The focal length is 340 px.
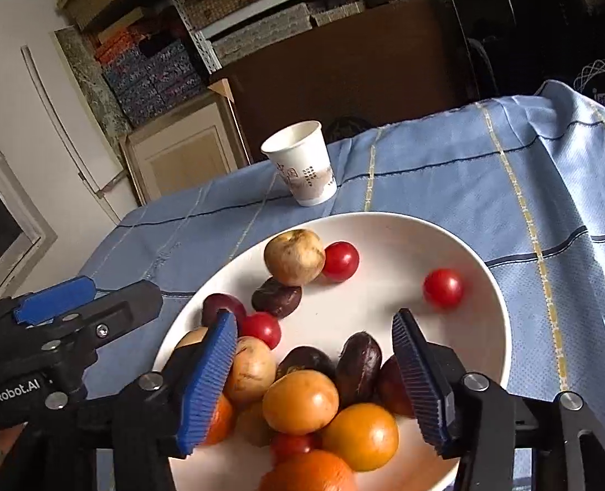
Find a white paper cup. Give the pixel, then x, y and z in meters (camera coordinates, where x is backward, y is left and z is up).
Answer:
(303, 163), at (-0.364, -0.001, 0.090)

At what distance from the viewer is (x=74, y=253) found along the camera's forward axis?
1.247 m

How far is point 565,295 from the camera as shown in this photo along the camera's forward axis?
0.591 ft

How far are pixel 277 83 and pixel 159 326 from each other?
104.6 cm

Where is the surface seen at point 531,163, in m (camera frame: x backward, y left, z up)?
(-0.290, -0.237, 0.083)

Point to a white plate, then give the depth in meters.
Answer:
(480, 284), 0.189 meters

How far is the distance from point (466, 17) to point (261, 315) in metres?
1.008

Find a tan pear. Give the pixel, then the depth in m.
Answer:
[295,257], 0.255 m

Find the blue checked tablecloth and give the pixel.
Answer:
(591, 212)

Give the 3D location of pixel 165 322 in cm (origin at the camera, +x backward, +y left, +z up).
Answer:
(-34.6, 14.9, -8.5)

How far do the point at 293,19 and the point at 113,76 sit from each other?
3.128 ft

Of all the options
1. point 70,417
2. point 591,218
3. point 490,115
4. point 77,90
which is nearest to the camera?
point 70,417

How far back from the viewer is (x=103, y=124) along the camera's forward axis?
1.381 metres

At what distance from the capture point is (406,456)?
153 millimetres

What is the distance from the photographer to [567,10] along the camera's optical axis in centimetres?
59.3

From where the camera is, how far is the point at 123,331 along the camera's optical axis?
0.407 ft

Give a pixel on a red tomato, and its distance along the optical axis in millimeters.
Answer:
(342,260), 265 millimeters

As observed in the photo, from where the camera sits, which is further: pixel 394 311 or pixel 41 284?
pixel 41 284

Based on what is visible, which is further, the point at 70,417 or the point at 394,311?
the point at 394,311

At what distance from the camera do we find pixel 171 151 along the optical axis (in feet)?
4.438

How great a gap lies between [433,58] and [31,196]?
5.290 ft

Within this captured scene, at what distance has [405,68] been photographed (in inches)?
38.68
